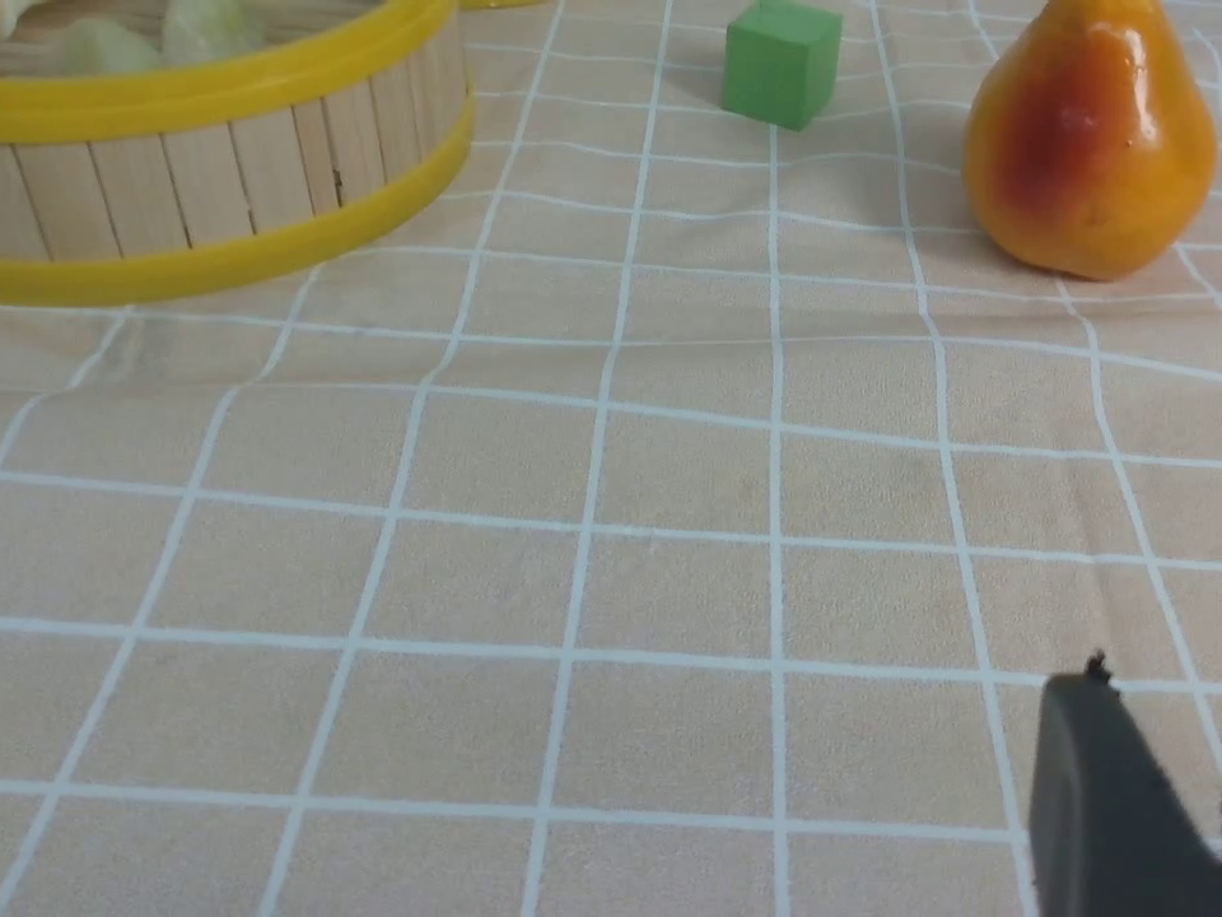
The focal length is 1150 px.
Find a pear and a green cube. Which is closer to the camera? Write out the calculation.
Pear: at (1087, 157), depth ≈ 35.1 cm
Green cube: at (782, 42), depth ≈ 43.8 cm
Comparison: 35.1 < 43.8
Closer: pear
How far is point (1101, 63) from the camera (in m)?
0.344
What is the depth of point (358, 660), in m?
0.260
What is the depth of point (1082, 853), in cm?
8.4
